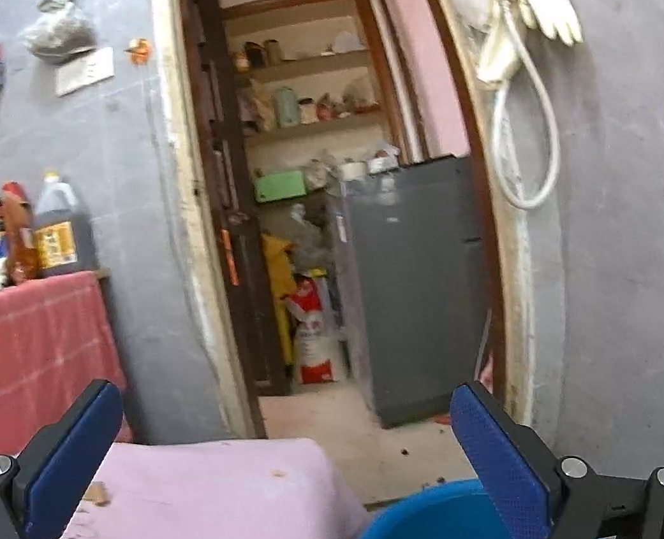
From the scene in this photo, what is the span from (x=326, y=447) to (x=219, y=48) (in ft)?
5.606

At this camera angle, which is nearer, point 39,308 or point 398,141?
point 39,308

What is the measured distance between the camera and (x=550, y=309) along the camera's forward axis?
0.844 metres

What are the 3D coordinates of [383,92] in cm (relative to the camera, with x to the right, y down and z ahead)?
(29.9, -94.7, 195.7)

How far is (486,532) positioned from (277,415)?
1218mm

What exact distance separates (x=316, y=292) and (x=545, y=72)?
1.316m

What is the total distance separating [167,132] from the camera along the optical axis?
30.58 inches

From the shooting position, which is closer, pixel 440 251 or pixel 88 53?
pixel 88 53

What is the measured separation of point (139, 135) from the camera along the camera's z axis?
77.0cm

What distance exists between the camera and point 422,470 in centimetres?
102.3

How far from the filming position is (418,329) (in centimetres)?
123.1

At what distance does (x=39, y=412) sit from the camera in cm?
48.4

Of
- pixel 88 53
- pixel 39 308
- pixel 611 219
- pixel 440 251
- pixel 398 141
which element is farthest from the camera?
pixel 398 141

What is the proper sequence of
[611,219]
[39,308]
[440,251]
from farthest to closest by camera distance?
[440,251] > [611,219] > [39,308]

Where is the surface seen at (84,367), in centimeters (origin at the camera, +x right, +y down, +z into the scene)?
(-47.5, 19.5, 63.6)

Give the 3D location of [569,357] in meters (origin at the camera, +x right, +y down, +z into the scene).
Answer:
(0.597, 0.213, 0.831)

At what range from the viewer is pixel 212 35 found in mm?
1511

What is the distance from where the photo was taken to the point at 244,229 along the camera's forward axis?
1594mm

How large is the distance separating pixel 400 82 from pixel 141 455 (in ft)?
6.581

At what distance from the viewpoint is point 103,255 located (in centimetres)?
79.3

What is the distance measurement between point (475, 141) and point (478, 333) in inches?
25.63

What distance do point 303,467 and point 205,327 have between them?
522 millimetres

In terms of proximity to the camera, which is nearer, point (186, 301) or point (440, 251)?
point (186, 301)
